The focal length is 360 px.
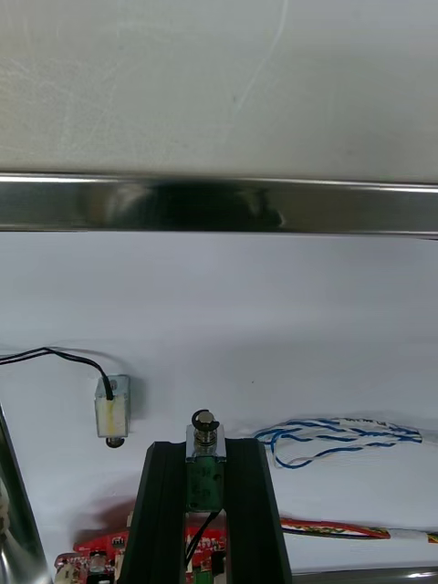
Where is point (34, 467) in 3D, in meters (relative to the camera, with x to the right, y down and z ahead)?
(-0.073, 0.077, 0.148)

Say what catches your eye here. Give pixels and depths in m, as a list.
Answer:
- red circuit board (91, 558): 0.156 m
- metal tray (219, 203): 0.077 m

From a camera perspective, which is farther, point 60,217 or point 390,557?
point 390,557

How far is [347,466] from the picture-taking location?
164 millimetres

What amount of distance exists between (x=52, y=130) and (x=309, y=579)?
263 mm

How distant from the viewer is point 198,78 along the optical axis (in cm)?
9.2

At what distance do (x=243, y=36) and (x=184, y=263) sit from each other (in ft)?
0.203

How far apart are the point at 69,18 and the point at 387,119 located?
86 mm

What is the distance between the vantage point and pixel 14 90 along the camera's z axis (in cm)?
9.0

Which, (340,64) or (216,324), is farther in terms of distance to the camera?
(216,324)

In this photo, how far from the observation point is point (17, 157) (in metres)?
0.097

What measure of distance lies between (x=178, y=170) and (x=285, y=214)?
1.48 inches

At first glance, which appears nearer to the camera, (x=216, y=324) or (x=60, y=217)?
(x=60, y=217)

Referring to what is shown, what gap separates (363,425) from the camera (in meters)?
0.152

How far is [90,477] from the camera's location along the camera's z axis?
0.503ft

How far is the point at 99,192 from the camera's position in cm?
7.3

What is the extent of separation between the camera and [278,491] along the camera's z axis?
169 millimetres

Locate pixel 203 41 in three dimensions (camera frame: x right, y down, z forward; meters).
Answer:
(-0.002, -0.060, 0.088)
